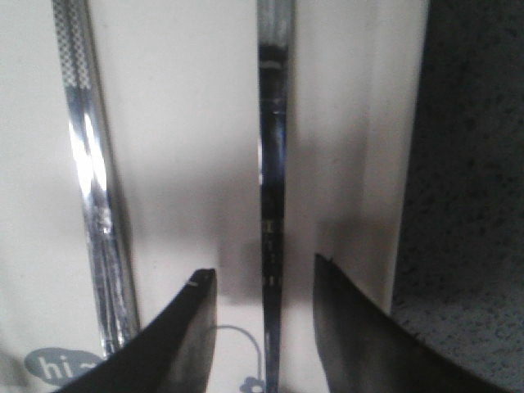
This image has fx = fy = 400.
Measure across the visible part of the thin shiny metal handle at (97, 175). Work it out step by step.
Physical span ≈ 1.0 cm
Edge pixels: (79, 178), (112, 173)
Span in pixels = √((112 − 79)² + (178 − 173)²) = 33 px
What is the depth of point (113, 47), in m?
0.112
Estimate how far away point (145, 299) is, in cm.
13.9
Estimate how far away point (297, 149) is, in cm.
11.8
